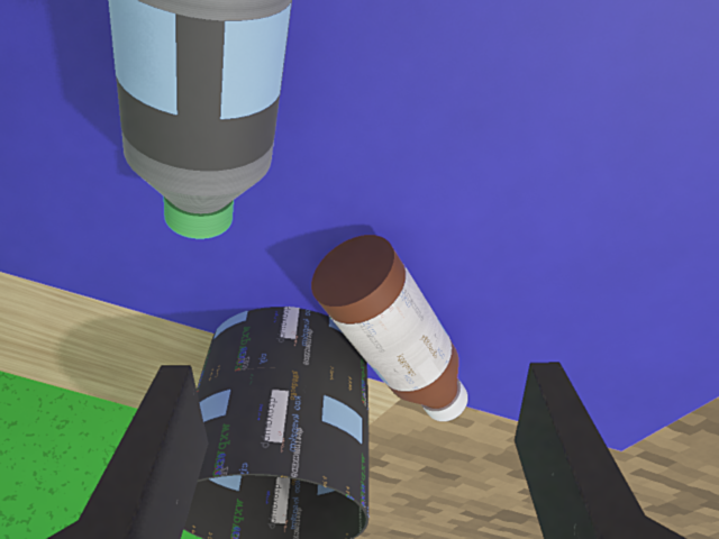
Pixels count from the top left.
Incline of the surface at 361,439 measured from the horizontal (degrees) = 89
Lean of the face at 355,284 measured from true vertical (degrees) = 0
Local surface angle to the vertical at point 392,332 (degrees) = 69
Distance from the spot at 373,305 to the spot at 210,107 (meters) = 0.127
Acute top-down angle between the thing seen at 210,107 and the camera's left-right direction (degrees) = 78
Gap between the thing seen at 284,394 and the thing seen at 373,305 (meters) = 0.011
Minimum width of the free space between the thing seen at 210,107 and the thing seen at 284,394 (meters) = 0.093
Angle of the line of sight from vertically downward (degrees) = 46
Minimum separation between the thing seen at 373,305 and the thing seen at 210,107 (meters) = 0.057
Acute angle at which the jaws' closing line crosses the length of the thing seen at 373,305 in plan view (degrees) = 64
